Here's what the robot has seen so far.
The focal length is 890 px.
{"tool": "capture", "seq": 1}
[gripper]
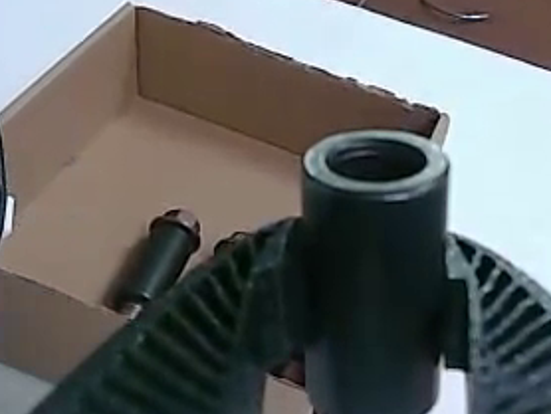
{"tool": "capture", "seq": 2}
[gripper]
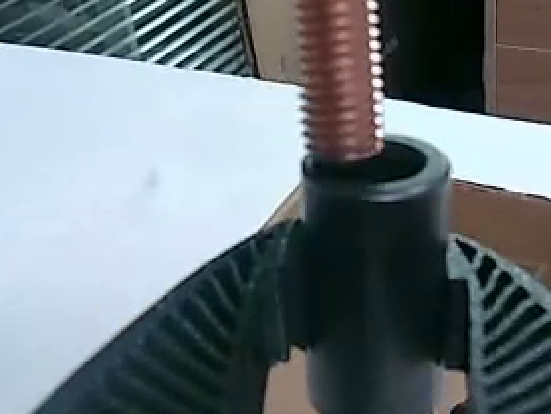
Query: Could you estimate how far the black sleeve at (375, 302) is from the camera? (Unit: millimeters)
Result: 130 mm
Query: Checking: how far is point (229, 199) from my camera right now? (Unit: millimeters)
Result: 469 mm
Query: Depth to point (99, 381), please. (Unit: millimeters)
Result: 107 mm
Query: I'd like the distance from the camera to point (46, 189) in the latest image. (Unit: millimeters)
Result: 501 mm
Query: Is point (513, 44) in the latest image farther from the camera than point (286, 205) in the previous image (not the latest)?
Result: yes
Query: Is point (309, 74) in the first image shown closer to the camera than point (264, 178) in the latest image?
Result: yes
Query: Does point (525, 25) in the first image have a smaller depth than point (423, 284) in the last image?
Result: no
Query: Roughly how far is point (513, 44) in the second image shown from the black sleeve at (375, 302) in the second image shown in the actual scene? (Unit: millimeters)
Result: 1545 mm
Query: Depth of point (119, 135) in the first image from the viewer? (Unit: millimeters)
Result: 443 mm
